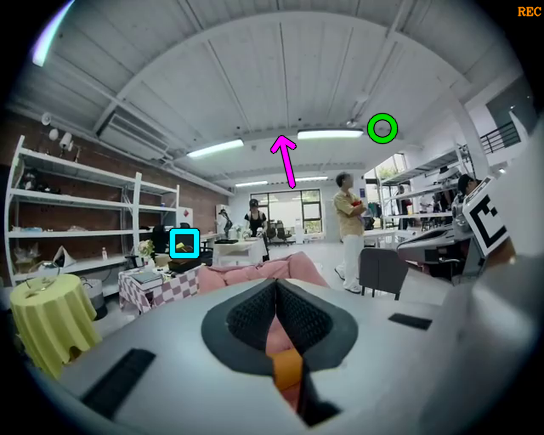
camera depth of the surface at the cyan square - 6.6 ft.
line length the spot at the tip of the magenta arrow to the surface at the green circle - 7.2 ft.
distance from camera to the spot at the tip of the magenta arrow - 7.5 ft.
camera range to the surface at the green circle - 6.4 ft.
